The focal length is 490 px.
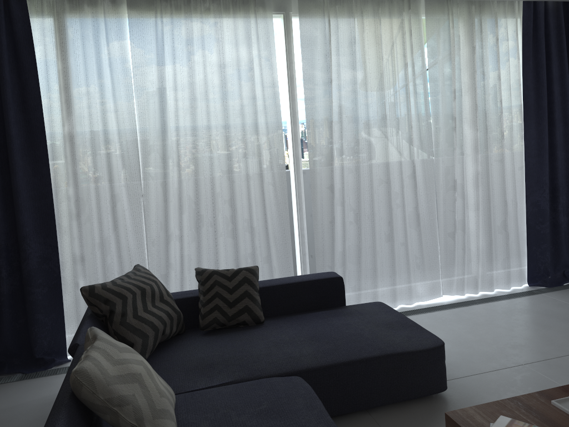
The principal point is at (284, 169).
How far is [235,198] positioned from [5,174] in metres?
1.61

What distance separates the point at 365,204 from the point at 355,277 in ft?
1.97

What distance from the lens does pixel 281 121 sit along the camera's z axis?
3.89 m

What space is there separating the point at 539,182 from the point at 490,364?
2.09 meters

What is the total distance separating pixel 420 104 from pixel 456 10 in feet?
2.88

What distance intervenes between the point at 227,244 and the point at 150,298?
1.12 meters

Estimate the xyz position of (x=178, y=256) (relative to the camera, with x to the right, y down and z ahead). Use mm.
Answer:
(-801, 653, 3716)

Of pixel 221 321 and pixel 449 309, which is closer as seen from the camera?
pixel 221 321

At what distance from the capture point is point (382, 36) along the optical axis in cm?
409

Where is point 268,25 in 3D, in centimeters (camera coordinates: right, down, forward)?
(-13, -113, 385)

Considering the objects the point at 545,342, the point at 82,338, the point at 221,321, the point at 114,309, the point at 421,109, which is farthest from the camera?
the point at 421,109

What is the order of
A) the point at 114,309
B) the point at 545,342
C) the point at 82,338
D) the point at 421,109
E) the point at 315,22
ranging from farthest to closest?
the point at 421,109 > the point at 315,22 > the point at 545,342 > the point at 114,309 > the point at 82,338

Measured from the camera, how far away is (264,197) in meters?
3.83

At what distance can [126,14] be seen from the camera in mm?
3612

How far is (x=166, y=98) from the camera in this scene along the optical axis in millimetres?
3670

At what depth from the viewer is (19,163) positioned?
335 cm

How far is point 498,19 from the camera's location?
172 inches

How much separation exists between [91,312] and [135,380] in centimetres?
94

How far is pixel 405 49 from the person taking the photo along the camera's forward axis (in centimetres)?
405

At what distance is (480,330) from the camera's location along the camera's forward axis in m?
3.51

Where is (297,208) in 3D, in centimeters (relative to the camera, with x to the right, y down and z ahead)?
(10, 32, 402)

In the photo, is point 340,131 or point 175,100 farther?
point 340,131
